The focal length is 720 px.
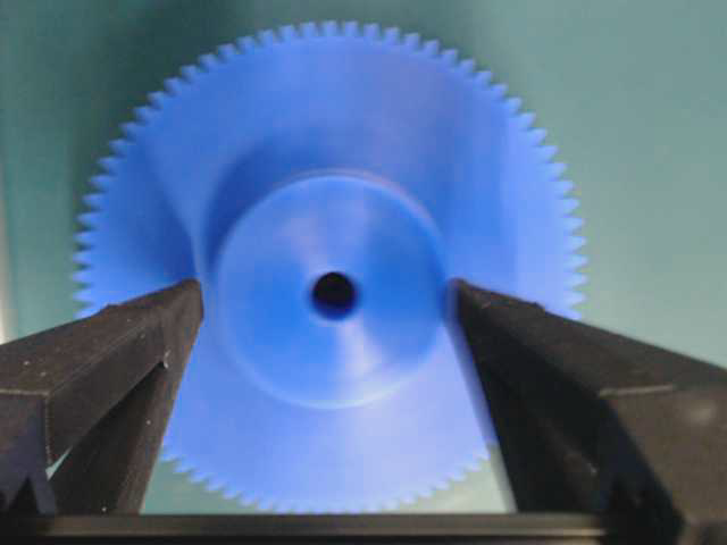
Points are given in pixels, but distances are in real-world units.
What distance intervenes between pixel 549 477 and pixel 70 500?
3.24 inches

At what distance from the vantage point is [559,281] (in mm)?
189

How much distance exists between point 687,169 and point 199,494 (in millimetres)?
166

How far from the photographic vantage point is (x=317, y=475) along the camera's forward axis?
0.633ft

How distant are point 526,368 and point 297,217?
7.5 centimetres

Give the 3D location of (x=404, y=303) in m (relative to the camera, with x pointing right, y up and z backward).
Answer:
(0.013, -0.009, -0.176)

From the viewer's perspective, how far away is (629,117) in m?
0.197

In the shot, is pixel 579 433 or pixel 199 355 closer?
pixel 579 433

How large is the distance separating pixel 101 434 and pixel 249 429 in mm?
62

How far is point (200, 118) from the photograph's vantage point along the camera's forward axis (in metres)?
0.176

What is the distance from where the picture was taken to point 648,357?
10.7 centimetres

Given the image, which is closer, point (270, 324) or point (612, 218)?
point (270, 324)

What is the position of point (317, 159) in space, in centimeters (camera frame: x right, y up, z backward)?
(-0.8, 2.6, -17.6)

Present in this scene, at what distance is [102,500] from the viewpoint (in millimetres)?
124

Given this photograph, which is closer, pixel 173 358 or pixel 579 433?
pixel 579 433

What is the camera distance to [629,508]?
0.087m

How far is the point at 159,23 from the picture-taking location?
0.607ft

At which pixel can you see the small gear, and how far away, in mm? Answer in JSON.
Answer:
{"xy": [331, 285], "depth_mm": 181}
